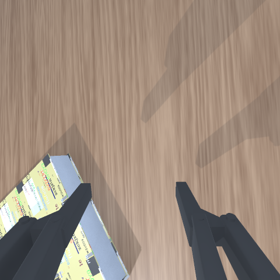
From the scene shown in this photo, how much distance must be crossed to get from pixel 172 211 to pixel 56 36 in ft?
0.77

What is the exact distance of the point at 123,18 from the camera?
0.18 m

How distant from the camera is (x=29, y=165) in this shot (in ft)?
0.78

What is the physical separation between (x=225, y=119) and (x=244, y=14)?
76 millimetres

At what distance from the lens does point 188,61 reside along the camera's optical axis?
146 mm

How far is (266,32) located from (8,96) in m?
0.31

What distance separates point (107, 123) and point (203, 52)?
105mm

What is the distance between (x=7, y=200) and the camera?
212mm

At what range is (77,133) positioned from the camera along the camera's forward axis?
0.20 m

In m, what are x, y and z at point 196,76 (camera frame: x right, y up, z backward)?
(0.045, 0.050, -0.143)

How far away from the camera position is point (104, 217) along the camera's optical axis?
17.9 centimetres

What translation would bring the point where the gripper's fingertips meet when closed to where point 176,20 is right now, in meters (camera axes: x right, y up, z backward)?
(0.035, 0.136, -0.024)

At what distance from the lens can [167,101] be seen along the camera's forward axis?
6.05 inches

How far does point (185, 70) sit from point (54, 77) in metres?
0.16

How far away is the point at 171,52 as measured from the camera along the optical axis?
6.04 inches

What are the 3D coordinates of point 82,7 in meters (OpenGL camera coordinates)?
(-0.064, 0.146, -0.205)

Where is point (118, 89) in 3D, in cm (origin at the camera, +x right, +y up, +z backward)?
(-2.0, 4.9, -17.7)

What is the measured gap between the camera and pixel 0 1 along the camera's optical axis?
0.939 ft

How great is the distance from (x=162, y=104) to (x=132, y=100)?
0.101 feet
